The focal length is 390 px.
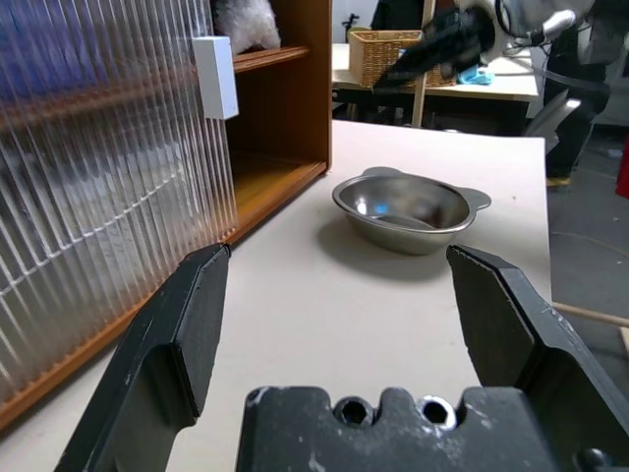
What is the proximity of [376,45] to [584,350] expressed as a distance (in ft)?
3.769

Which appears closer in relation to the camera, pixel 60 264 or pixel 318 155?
pixel 60 264

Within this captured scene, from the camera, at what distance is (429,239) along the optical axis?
334 millimetres

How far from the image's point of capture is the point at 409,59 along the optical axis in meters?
0.388

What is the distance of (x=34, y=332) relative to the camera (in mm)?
212

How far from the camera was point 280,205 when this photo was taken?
46.8cm

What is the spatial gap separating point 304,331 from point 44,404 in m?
0.164

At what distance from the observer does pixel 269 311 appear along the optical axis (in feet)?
0.975

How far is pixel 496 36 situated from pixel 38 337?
1.425 ft

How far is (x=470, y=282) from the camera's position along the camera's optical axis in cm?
9.8

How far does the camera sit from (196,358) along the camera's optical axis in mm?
77

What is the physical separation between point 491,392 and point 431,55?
0.387 metres

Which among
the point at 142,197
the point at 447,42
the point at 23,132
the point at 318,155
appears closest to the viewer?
the point at 23,132

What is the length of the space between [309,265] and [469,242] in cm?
16.0

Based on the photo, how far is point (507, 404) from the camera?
0.061m

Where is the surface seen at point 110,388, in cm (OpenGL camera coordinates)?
(-3.4, -2.5, -6.2)

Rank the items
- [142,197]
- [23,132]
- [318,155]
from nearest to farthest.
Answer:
[23,132]
[142,197]
[318,155]

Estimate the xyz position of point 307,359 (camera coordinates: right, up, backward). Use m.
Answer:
(-0.006, -0.080, -0.254)

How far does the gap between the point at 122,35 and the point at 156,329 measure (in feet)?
0.723

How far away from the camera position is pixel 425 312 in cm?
29.3

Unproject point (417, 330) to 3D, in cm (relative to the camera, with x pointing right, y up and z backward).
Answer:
(7.2, -6.6, -27.5)

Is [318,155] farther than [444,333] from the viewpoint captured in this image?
Yes

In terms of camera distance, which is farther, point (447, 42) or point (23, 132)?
point (447, 42)
